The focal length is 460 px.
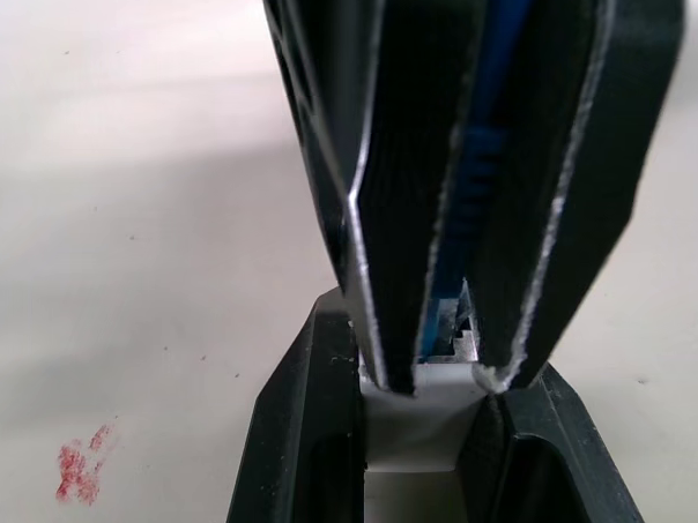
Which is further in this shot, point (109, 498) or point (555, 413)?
point (109, 498)

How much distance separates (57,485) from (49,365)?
0.092ft

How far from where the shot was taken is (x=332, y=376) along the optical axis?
65mm

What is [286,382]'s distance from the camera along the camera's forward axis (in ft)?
0.22

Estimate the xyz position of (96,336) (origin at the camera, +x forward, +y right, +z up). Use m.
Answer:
(0.111, -0.061, -0.018)

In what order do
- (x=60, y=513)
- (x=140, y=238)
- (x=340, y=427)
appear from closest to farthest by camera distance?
(x=340, y=427), (x=60, y=513), (x=140, y=238)

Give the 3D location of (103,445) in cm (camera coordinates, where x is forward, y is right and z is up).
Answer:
(9.6, -5.2, -3.9)

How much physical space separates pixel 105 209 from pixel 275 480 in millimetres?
112

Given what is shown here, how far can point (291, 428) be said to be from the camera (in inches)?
2.38

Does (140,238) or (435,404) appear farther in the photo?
(140,238)

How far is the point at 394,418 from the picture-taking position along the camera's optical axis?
69mm

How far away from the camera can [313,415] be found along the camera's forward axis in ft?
0.20

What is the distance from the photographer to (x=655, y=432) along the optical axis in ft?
0.30

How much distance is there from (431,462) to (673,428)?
5.4 cm

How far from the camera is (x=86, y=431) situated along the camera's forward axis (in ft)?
0.32

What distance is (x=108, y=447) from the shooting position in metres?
0.10

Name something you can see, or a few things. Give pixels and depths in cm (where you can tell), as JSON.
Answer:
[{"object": "white coupler", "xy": [414, 430], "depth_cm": 7.1}, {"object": "blue cable", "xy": [481, 181]}]
